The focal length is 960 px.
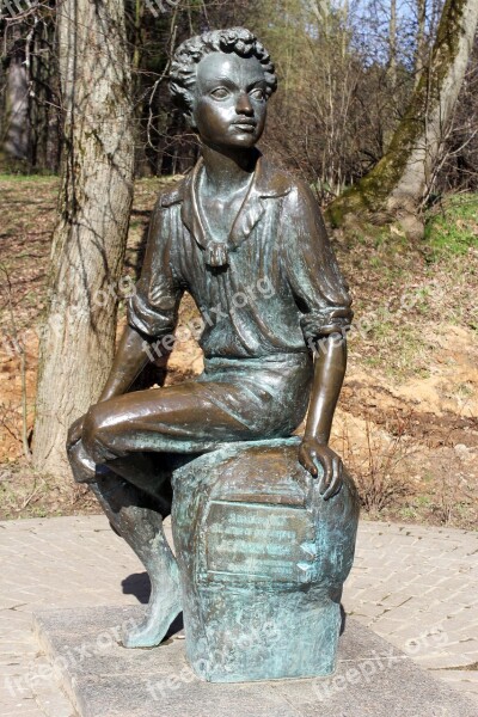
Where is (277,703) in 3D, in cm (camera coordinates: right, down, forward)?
(15, 133, 368)

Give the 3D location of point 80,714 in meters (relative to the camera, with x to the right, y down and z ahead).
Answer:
(-0.63, 1.41, 3.79)

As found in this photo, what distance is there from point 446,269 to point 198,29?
6005mm

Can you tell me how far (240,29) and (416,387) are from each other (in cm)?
665

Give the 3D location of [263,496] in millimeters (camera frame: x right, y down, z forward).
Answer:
(98, 551, 3816)

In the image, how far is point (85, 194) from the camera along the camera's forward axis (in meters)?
8.79

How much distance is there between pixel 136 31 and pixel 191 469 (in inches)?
414

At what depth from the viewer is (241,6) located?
14.2m

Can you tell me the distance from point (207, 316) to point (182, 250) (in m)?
0.31

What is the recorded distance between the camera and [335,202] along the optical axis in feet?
42.7

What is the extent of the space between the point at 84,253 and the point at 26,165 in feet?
37.3

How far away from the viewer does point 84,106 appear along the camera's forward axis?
28.5 ft

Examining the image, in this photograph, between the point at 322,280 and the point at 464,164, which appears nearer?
the point at 322,280

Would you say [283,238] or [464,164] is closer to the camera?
[283,238]

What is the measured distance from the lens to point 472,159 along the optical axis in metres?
15.3

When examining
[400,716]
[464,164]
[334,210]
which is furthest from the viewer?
[464,164]

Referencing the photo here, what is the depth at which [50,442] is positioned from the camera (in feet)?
29.8

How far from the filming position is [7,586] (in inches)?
232

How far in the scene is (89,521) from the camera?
7734 mm

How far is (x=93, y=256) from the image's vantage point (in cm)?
888

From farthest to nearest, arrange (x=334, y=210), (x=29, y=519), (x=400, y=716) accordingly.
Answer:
(x=334, y=210) > (x=29, y=519) > (x=400, y=716)

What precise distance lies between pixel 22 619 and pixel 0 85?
18.0 meters

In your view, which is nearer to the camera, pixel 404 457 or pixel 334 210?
pixel 404 457
